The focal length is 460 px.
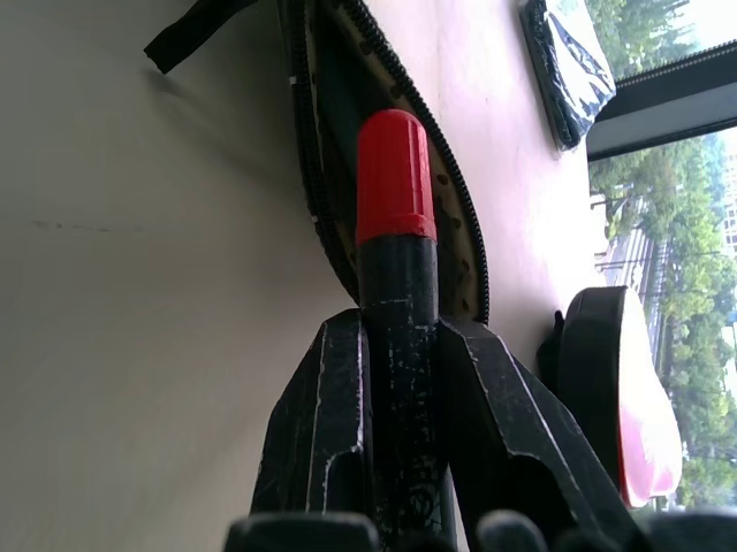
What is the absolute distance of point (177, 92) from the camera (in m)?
0.136

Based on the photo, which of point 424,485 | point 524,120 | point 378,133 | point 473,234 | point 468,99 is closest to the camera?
point 424,485

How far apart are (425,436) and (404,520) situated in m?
0.014

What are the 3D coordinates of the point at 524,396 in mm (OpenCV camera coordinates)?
(23, 17, 65)

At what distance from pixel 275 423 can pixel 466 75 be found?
322mm

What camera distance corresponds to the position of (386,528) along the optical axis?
7.5 centimetres

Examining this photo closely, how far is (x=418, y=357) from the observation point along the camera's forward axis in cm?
8.3

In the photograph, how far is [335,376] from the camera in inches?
2.72

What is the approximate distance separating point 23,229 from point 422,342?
92 mm

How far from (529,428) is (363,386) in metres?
0.023

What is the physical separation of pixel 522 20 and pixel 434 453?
0.493m

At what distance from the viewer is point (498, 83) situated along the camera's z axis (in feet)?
1.236

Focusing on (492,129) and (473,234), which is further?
(492,129)

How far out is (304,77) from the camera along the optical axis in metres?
0.120

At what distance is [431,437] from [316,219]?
0.069 metres

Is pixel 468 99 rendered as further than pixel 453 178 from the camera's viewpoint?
Yes

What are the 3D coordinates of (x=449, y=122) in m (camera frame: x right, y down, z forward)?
(0.056, -0.100, 0.294)

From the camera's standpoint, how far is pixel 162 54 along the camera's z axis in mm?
127

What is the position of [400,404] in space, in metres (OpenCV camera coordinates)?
(0.006, 0.022, 0.079)

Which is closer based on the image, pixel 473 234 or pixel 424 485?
pixel 424 485

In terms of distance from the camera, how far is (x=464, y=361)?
0.246 ft

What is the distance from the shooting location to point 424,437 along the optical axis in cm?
7.7

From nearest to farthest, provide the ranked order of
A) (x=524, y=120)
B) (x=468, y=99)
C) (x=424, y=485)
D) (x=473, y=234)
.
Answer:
(x=424, y=485)
(x=473, y=234)
(x=468, y=99)
(x=524, y=120)
